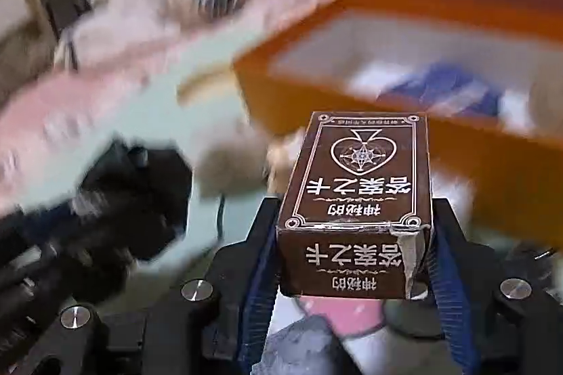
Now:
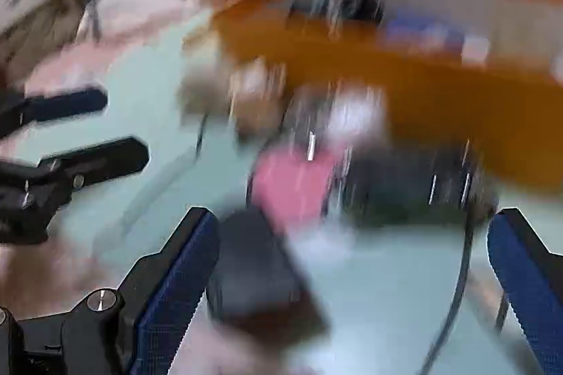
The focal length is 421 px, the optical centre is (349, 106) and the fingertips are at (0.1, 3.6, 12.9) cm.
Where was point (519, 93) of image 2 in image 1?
out of view
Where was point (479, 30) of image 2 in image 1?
[515, 87]
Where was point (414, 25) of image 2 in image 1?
[447, 80]
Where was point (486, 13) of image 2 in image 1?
[517, 67]
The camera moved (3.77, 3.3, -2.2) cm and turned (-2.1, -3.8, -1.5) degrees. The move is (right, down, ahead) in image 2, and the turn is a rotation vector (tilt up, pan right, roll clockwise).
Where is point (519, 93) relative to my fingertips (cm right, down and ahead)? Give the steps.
In image 1: out of view, so can't triangulate
Depth ≈ 15.8 cm
Right of the camera ≈ 6.8 cm
Down from the camera ≈ -0.6 cm
Offset = (right, down, depth) - fingertips = (6.8, -0.6, 15.8) - (0.1, 3.6, 12.9) = (6.7, -4.2, 2.9) cm
Would closing now pinch that exact spot? no
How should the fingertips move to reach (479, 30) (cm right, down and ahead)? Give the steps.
In image 1: (515, 87)
Lens distortion: small
With the camera's turn undone = (515, 87) rotated by (2.1, 3.8, 1.5) degrees = (549, 76)
Disparity in x = 549 - 479 = 70 px
Pixels from centre = 549 - 349 = 200 px
Depth = (focal length · move right - pixels from centre · move ahead) / disparity = (421 · 3.77 - 200 · (-2.2)) / 70 = (1587.17 - (-440)) / 70 = 2027.17 / 70 = 29.0 cm
Right of the camera ≈ 9.4 cm
Down from the camera ≈ -5.5 cm
Offset = (right, down, depth) - fingertips = (9.4, -5.5, 29.0) - (0.1, 3.6, 12.9) = (9.3, -9.1, 16.1) cm
Would closing now pinch that exact spot? no
